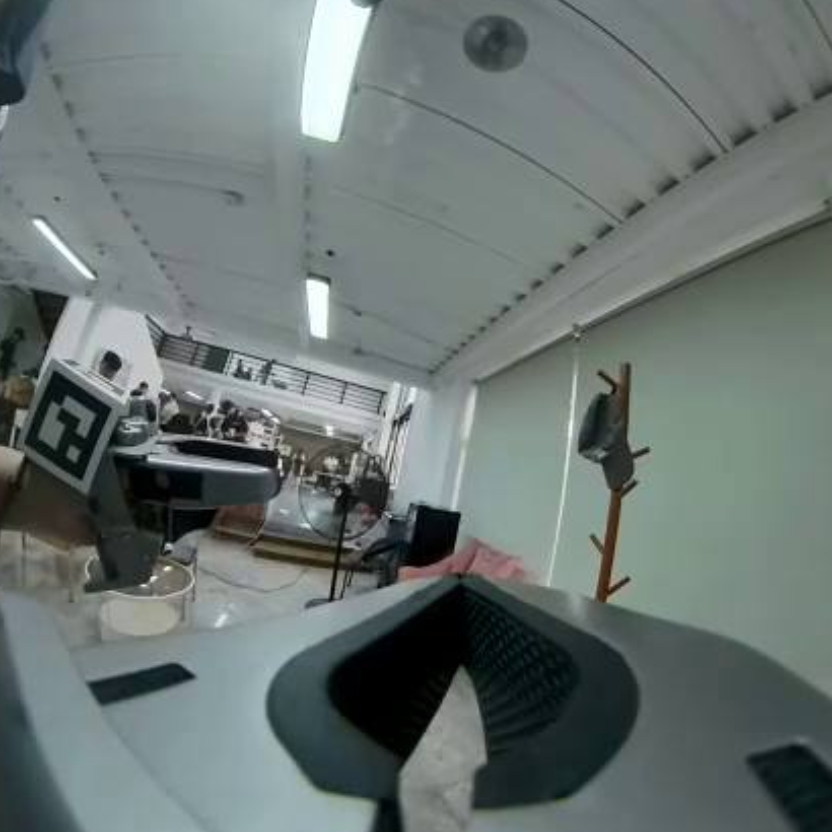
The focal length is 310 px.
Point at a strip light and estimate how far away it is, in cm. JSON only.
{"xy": [317, 287], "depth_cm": 214.5}
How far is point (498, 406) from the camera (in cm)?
312.0
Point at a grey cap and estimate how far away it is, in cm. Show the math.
Position in the image: (601, 439)
Edge pixels: (594, 399), (612, 489)
Apparent span = √((612 - 594)² + (489 - 399)²) = 92 px
Real span ≈ 26.9 cm
Depth = focal length · real span / apparent span = 310 · 26.9 / 92 = 90.6 cm
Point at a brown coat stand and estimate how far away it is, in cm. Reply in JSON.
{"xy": [605, 546], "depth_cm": 82.7}
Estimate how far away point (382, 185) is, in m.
1.54
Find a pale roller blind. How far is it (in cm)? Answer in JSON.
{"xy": [723, 370], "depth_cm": 115.0}
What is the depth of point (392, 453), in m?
4.62
